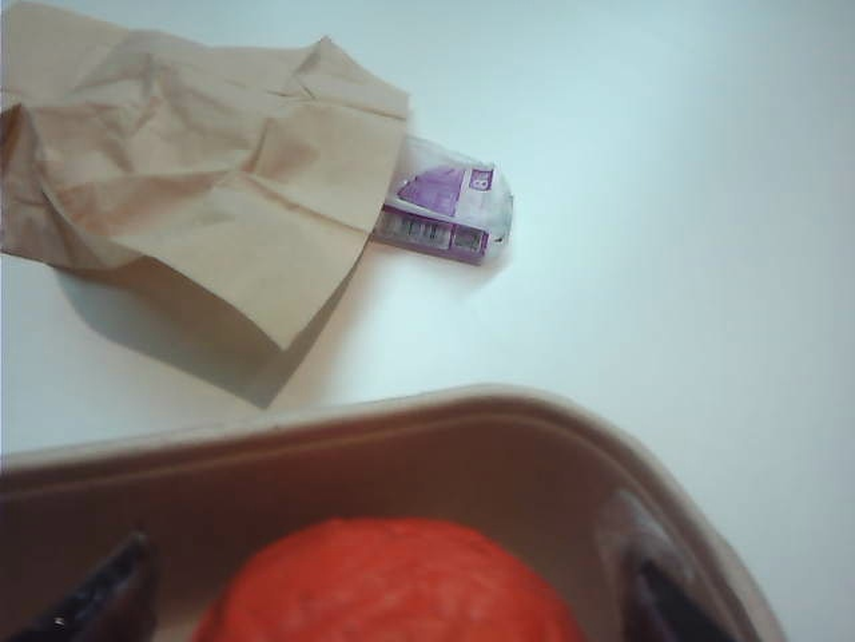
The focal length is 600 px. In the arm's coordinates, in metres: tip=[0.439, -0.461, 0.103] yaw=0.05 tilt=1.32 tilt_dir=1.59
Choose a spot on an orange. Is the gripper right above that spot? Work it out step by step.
Orange: at (388, 586)
Going straight down, the gripper lands at: (379, 565)
Gap right in the image ≈ 0.001 m
Gap up in the image ≈ -0.006 m
Image right, in the arm's axes = (cos(yaw), sin(yaw)) = (cos(0.05), sin(0.05)) = (0.999, 0.050)
Image up, in the arm's axes = (-sin(yaw), cos(yaw)) = (-0.050, 0.999)
Move = gap right × image right + gap up × image up = 0.001 × (0.999, 0.050) + (-0.006) × (-0.050, 0.999) = (0.001, -0.006) m
Goal = tip + move = (0.439, -0.461) + (0.001, -0.006) = (0.440, -0.467) m
Length of the move = √(0.001² + (-0.006)²) = 0.006 m
Lined up (within 0.02 m)? 0.006 < 0.02, so yes
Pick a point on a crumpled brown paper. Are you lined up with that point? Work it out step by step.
Crumpled brown paper: at (189, 173)
Going straight down, the gripper lands at: (379, 565)
Gap right in the image ≈ -0.075 m
Gap up in the image ≈ 0.141 m
Image right, in the arm's axes = (cos(yaw), sin(yaw)) = (cos(0.05), sin(0.05)) = (0.999, 0.050)
Image up, in the arm's axes = (-sin(yaw), cos(yaw)) = (-0.050, 0.999)
Move = gap right × image right + gap up × image up = -0.075 × (0.999, 0.050) + 0.141 × (-0.050, 0.999) = (-0.082, 0.137) m
Goal = tip + move = (0.439, -0.461) + (-0.082, 0.137) = (0.357, -0.324) m
Length of the move = √((-0.082)² + 0.137²) = 0.160 m
Lined up (within 0.02 m)? 0.160 ≥ 0.02, so no
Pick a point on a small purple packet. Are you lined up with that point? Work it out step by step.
Small purple packet: at (444, 211)
Going straight down, the gripper lands at: (379, 565)
Gap right in the image ≈ 0.014 m
Gap up in the image ≈ 0.168 m
Image right, in the arm's axes = (cos(yaw), sin(yaw)) = (cos(0.05), sin(0.05)) = (0.999, 0.050)
Image up, in the arm's axes = (-sin(yaw), cos(yaw)) = (-0.050, 0.999)
Move = gap right × image right + gap up × image up = 0.014 × (0.999, 0.050) + 0.168 × (-0.050, 0.999) = (0.006, 0.169) m
Goal = tip + move = (0.439, -0.461) + (0.006, 0.169) = (0.445, -0.292) m
Length of the move = √(0.006² + 0.169²) = 0.169 m
Lined up (within 0.02 m)? 0.169 ≥ 0.02, so no
